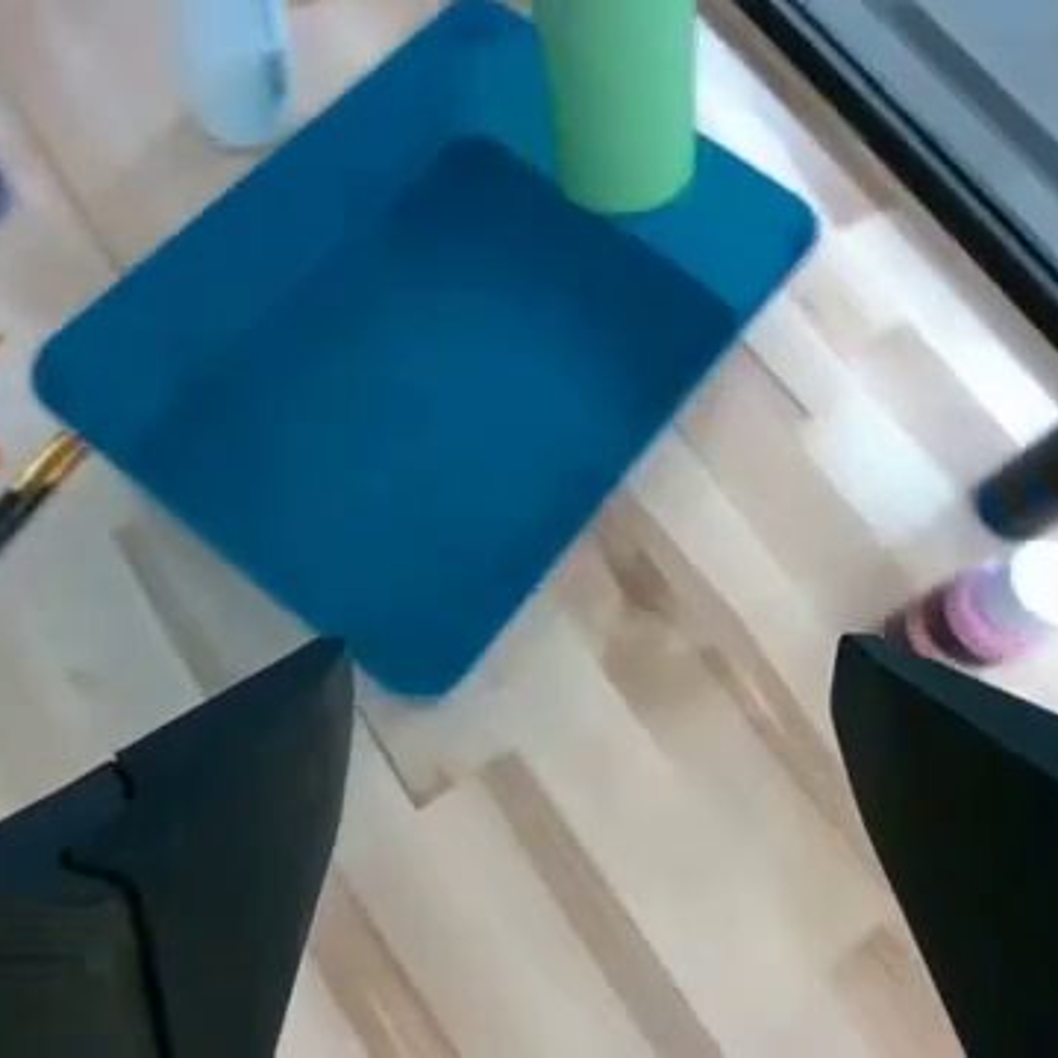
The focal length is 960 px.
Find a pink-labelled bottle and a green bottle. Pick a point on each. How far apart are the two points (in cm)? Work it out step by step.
Pink-labelled bottle: at (1024, 598), depth ≈ 29.5 cm
Green bottle: at (639, 45), depth ≈ 28.1 cm
Difference in the image plane ≈ 20.3 cm
Depth difference = 29.5 - 28.1 = 1.4 cm
Distance = √(difference in the image plane² + depth difference²) = √(20.3² + 1.4²) = 20.3 cm
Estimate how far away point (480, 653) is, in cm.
36.3
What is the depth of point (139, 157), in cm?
43.8
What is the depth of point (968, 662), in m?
0.332
